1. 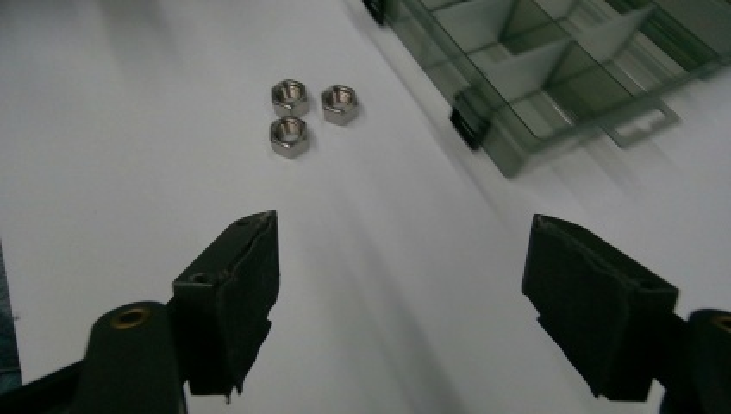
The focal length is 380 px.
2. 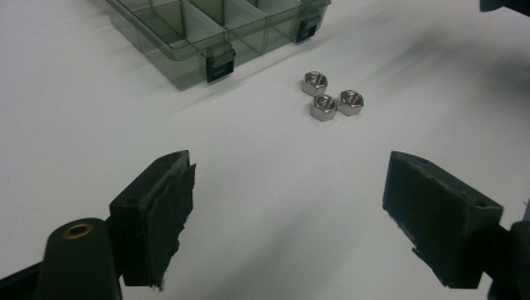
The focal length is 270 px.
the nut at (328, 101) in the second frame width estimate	2.3 cm.
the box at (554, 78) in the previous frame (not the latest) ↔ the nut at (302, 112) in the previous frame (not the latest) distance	15.7 cm.
